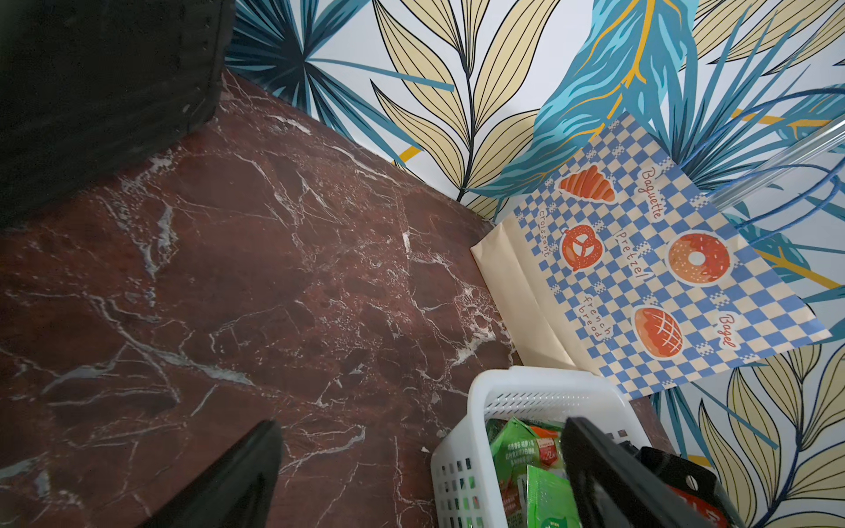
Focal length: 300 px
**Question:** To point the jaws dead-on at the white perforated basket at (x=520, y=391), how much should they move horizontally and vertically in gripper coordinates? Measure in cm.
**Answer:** right 8.4 and down 11.7

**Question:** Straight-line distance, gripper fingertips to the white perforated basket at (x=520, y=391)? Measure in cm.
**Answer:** 18.6

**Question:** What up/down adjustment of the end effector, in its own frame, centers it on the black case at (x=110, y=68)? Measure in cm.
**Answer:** up 10.5

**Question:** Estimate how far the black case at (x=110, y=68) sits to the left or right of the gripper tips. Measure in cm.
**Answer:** left 18.5

